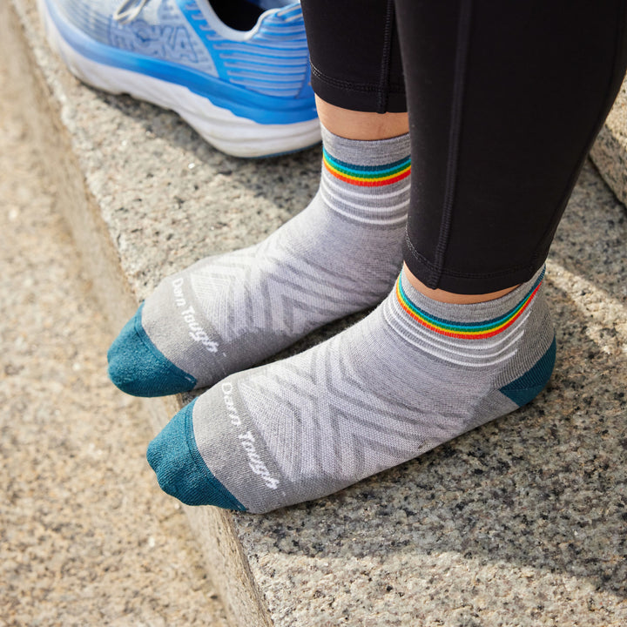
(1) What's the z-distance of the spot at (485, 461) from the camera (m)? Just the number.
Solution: 0.615
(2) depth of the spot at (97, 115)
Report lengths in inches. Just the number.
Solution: 34.5
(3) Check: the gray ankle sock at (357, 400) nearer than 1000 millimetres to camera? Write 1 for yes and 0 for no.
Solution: 1
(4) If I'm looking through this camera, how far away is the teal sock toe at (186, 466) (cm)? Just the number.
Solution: 59.4
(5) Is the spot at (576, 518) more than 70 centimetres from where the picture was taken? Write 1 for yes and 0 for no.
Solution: 0
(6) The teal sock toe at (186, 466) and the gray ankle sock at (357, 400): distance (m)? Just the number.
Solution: 0.105
